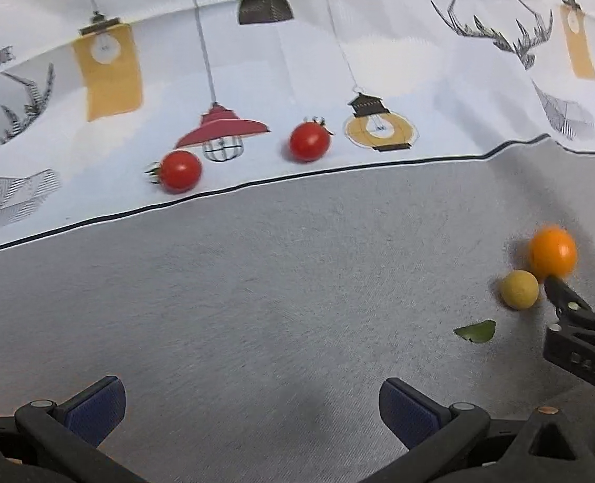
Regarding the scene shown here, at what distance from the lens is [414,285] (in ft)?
0.801

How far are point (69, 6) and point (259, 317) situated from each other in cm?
34.9

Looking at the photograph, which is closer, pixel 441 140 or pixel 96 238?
pixel 96 238

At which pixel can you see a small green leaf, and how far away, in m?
(478, 331), 0.225 m

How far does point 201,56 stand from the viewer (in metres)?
0.358

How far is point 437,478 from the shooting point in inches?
2.58

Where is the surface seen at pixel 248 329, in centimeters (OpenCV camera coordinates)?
(-2.9, 5.2, 22.6)

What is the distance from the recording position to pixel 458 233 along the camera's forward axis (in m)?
0.268

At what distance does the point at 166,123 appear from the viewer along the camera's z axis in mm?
334

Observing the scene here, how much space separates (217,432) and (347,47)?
14.70 inches

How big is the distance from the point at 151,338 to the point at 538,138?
1.201 feet

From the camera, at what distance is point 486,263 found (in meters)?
0.254

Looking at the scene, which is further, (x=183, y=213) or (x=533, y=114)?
(x=533, y=114)

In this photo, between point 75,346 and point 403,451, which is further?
point 75,346

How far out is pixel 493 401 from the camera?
0.652ft

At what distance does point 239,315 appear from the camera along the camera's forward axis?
0.231 metres

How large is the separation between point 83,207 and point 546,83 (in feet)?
1.724

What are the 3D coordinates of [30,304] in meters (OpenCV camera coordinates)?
(-0.193, 0.041, 0.233)
